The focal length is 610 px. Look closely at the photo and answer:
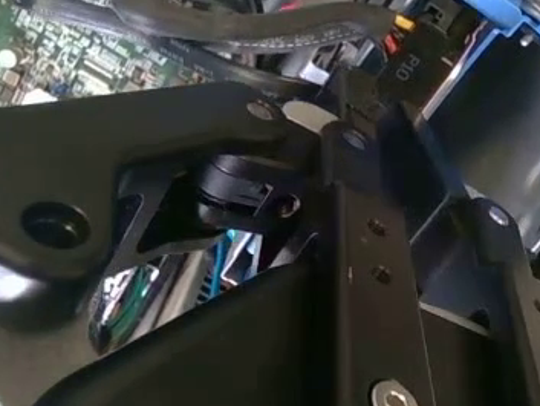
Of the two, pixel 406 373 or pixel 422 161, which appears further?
pixel 422 161

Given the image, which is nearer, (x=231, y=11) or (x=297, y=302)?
(x=297, y=302)

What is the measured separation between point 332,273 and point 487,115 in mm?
172

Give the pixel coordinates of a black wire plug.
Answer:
(400, 69)

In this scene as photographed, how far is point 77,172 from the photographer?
0.266 ft

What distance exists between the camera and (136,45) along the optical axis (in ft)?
0.951

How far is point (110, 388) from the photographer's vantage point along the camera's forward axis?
0.064m

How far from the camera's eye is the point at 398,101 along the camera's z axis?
0.160m

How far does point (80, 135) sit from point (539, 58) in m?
0.183

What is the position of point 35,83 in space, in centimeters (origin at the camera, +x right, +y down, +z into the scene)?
(-11.2, -5.8, 30.5)

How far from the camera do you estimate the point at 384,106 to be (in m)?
0.145

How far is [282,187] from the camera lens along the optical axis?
10.8 centimetres

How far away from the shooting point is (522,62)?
218mm

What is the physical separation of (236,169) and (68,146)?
28mm

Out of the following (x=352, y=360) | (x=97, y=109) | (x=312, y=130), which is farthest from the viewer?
(x=312, y=130)

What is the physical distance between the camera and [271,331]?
0.078 metres

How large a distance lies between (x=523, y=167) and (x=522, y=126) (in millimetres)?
20

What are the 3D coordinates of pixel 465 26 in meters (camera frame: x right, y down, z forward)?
(0.051, -0.045, 0.148)
